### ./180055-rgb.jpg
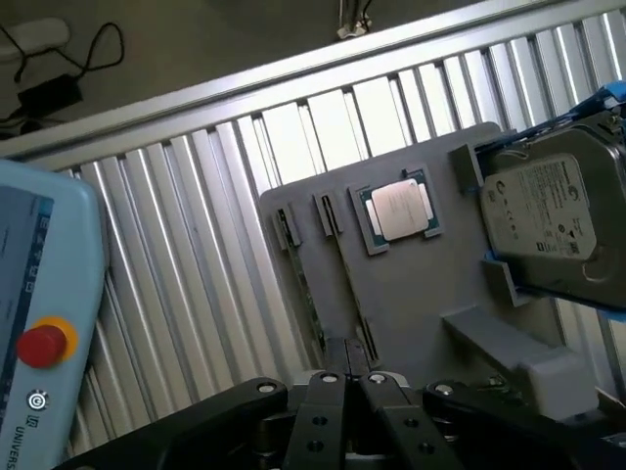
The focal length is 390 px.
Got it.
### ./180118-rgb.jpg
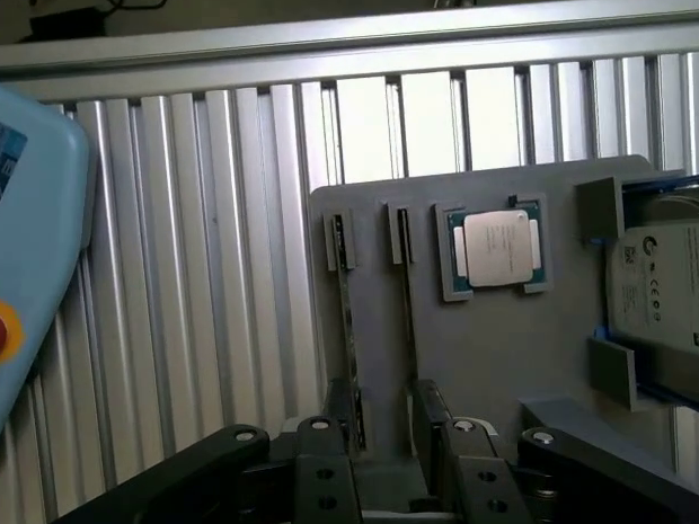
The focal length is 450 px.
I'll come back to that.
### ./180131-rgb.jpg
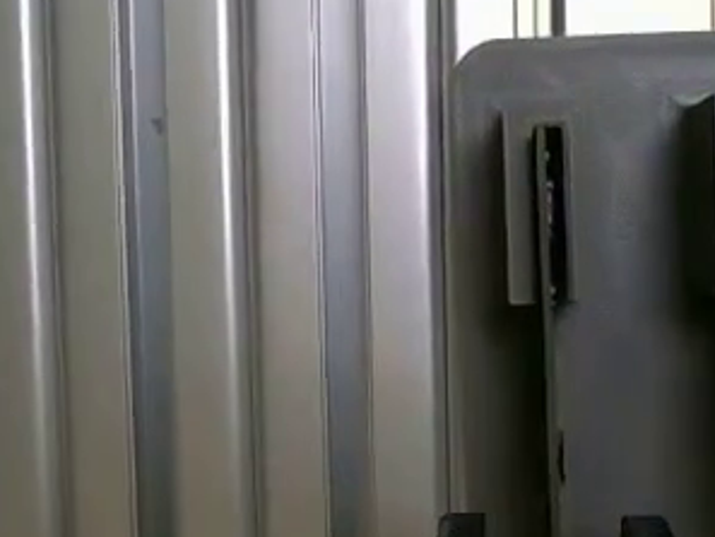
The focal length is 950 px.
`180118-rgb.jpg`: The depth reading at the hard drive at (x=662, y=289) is 21.8 centimeters.
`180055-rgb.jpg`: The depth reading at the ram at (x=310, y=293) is 32.0 centimeters.
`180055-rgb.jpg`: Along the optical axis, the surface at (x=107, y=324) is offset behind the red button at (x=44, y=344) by 5.6 centimeters.
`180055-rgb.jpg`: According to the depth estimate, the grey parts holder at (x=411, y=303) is 32.0 centimeters from the camera.
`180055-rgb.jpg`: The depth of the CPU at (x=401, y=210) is 30.4 centimeters.
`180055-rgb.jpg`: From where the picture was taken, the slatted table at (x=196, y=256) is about 33.1 centimeters away.
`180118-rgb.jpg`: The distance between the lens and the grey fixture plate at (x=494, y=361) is 27.1 centimeters.
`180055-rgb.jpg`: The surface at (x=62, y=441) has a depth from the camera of 30.5 centimeters.
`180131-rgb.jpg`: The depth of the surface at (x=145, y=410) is 20.2 centimeters.
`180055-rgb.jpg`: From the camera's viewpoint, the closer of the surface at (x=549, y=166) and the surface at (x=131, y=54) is the surface at (x=549, y=166).
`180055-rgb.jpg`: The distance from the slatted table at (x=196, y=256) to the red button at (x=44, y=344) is 12.5 centimeters.
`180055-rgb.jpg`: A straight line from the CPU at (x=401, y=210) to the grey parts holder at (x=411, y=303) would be 7.9 centimeters long.
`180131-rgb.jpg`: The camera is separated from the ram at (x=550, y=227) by 16.3 centimeters.
